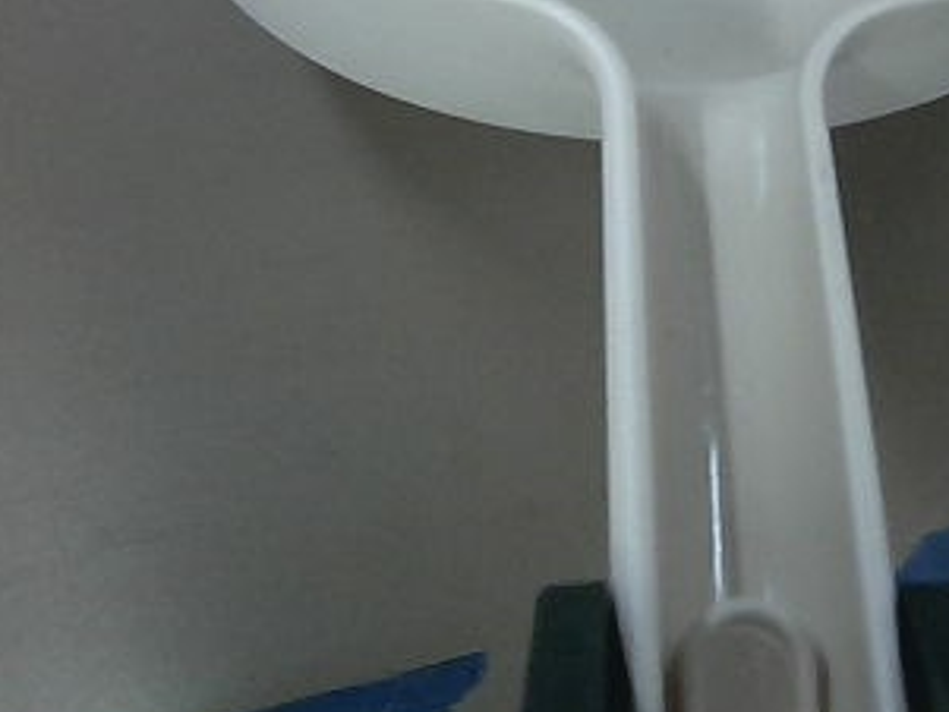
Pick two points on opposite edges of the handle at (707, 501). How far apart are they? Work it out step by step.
Actual size ~ 2.9 cm
Endpoints: (612, 510), (876, 486)
Size in pixels = sqrt((876 - 612)**2 + (510 - 486)**2) = 265 px
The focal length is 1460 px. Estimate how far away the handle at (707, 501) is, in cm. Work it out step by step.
Distance = focal length * actual size / size in pixels = 1460 * 2.9 / 265 = 16.0 cm
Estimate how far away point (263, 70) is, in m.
0.307
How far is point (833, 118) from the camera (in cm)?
20.9
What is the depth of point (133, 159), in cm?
30.4
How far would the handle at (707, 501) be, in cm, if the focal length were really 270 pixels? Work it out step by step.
Distance = focal length * actual size / size in pixels = 270 * 2.9 / 265 = 3.0 cm
